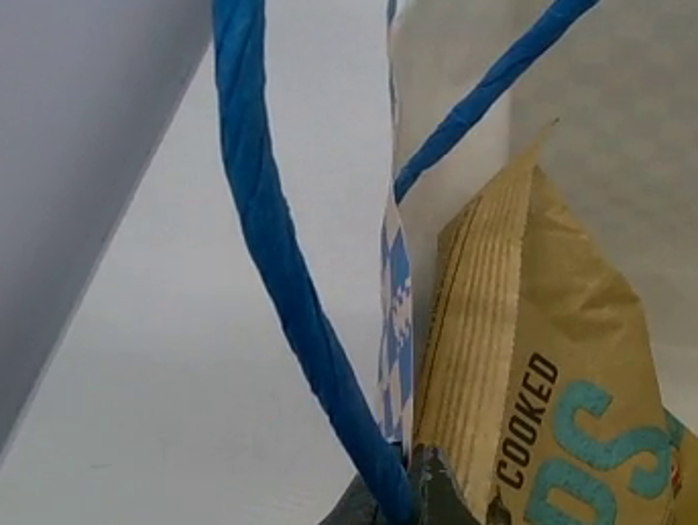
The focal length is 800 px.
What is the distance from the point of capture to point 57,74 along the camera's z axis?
1.583 ft

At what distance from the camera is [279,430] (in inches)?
16.64

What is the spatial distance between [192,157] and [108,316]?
0.378ft

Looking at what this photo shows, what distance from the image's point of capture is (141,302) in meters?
0.47

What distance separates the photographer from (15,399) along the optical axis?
0.47 meters

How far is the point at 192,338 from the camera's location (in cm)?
45.7

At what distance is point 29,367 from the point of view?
47.8cm

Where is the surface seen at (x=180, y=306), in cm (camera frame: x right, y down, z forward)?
(-9.5, 2.6, 46.9)

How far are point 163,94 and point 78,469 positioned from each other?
264mm

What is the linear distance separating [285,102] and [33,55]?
0.15m

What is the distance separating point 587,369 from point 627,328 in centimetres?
1.8

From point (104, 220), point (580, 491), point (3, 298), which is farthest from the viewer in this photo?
point (104, 220)

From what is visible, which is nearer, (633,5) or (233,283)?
(633,5)

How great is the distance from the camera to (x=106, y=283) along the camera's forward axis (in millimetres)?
482

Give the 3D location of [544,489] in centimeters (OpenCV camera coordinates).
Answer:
(5.2, 6.1, 20.5)

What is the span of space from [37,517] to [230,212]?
19.9cm

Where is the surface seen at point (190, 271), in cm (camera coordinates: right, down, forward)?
(-9.1, 0.6, 47.9)

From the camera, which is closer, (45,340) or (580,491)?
(580,491)

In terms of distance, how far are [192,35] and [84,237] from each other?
6.99 inches

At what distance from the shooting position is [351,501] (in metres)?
0.11

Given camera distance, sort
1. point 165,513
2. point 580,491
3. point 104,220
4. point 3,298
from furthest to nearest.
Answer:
point 104,220
point 3,298
point 165,513
point 580,491

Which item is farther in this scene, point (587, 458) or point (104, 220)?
point (104, 220)

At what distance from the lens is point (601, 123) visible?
277mm
